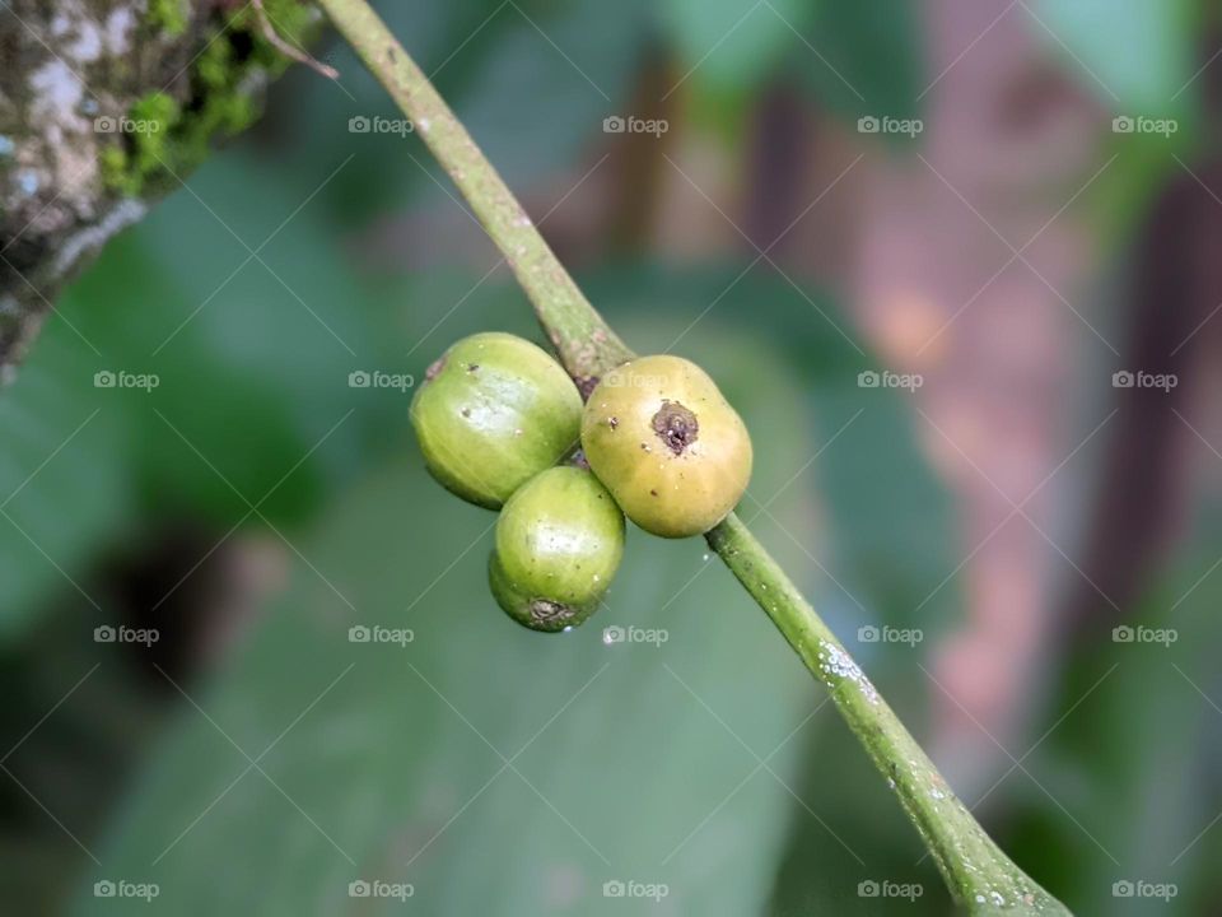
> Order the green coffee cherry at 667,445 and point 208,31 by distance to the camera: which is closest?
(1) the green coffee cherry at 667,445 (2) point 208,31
(1) the green coffee cherry at 667,445
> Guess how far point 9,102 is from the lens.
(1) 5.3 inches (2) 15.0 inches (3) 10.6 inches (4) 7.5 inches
(1) 5.3 inches
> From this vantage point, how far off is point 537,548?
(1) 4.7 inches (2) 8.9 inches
(1) 4.7 inches
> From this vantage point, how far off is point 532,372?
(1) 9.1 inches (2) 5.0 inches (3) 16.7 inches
(2) 5.0 inches
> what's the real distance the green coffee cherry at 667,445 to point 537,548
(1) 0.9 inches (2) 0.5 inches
(2) 0.5 inches
